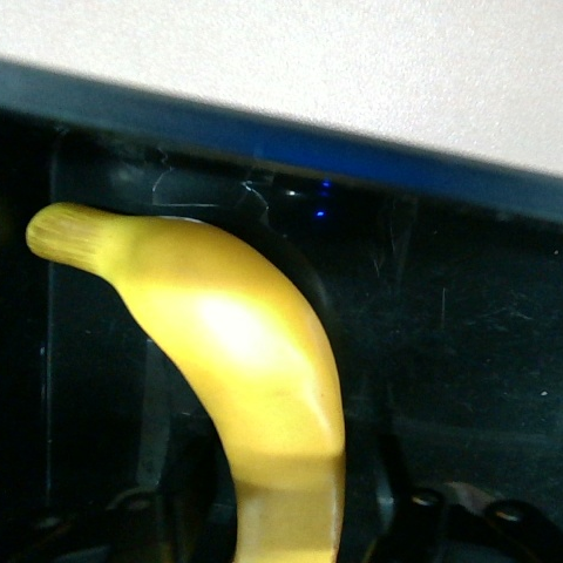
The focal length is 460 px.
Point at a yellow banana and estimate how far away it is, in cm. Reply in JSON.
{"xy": [228, 340], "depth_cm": 11.2}
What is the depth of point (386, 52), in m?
0.127
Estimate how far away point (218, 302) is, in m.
0.112
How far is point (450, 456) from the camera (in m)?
0.165
